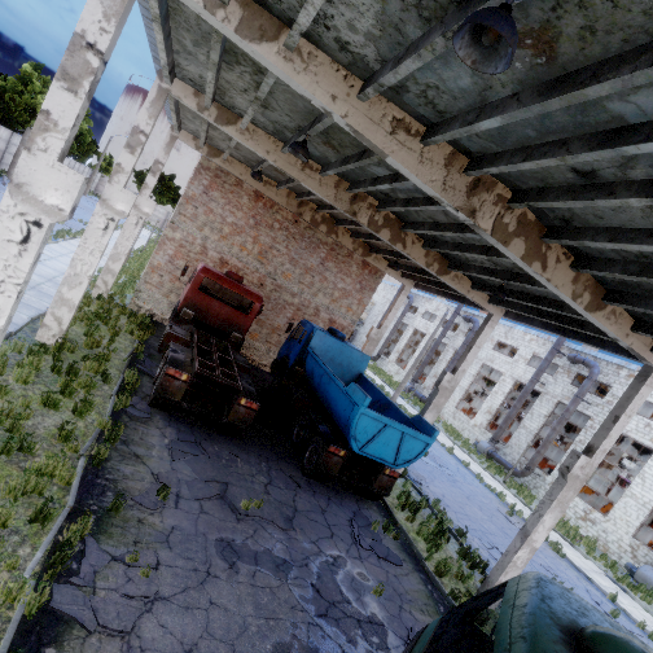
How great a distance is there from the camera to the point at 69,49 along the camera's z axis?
5485mm

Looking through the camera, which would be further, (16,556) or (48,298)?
(48,298)

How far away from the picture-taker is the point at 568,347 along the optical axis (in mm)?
33527

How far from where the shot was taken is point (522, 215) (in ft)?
26.6

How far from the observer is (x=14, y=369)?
356 inches

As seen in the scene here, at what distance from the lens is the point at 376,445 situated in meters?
11.8

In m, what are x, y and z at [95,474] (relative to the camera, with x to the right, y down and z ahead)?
(-4.42, 2.85, 7.61)

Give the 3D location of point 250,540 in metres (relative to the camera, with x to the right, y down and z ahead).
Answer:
(-1.57, 4.44, 8.22)

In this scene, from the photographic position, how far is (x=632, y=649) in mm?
3053

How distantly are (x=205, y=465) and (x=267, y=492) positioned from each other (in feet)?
5.77

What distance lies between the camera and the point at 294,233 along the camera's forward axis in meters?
20.7

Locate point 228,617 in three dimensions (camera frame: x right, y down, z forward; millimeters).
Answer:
(-1547, 4606, 6197)

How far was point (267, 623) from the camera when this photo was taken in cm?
648

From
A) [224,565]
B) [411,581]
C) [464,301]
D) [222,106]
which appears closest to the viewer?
[224,565]

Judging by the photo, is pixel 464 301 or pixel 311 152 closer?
pixel 311 152

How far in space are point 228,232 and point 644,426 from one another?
91.1 ft

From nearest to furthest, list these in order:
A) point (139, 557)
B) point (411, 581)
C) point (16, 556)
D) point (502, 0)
point (502, 0) → point (16, 556) → point (139, 557) → point (411, 581)

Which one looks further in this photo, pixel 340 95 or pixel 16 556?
pixel 340 95

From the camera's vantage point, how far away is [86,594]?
17.5ft

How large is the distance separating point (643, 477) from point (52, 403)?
1216 inches

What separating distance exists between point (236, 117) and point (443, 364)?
1491 inches

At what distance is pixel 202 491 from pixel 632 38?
957cm

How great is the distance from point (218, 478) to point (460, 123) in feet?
28.4
